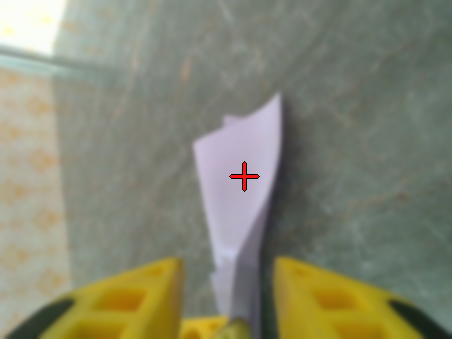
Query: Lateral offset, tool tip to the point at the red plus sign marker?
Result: Right: 0.4in
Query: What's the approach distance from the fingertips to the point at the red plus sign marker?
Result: 3.8in
